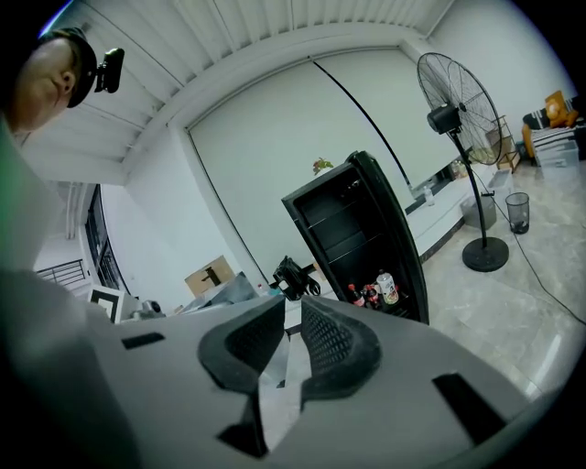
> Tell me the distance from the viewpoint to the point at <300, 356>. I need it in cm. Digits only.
90.9
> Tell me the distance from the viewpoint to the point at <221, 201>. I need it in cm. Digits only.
129.4
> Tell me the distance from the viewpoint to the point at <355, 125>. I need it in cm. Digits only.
109.0
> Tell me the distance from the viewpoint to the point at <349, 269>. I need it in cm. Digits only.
81.8
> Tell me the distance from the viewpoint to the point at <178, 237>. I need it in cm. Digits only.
115.1
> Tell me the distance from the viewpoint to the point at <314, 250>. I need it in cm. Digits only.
58.7
